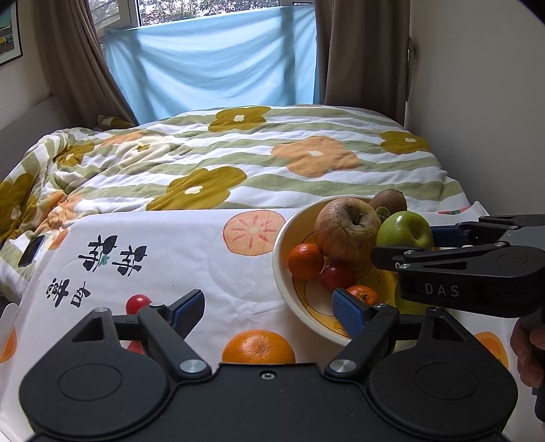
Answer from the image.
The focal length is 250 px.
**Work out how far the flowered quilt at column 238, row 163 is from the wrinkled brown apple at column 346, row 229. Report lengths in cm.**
61.9

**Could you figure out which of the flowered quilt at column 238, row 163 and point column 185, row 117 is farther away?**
point column 185, row 117

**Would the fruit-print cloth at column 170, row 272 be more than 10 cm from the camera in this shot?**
Yes

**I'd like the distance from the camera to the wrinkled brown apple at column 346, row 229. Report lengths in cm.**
22.5

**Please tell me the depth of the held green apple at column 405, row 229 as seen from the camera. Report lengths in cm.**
17.4

